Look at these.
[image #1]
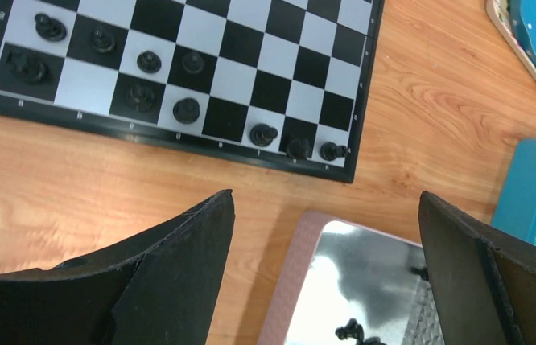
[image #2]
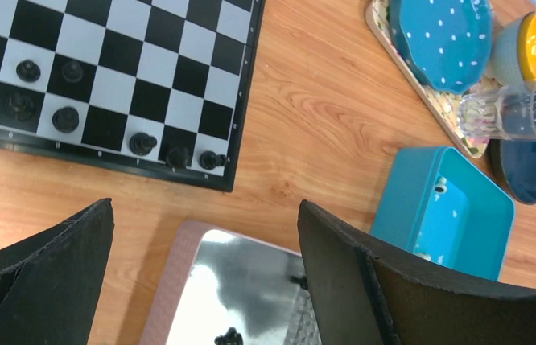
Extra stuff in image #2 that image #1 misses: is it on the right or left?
right
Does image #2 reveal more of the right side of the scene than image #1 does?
yes
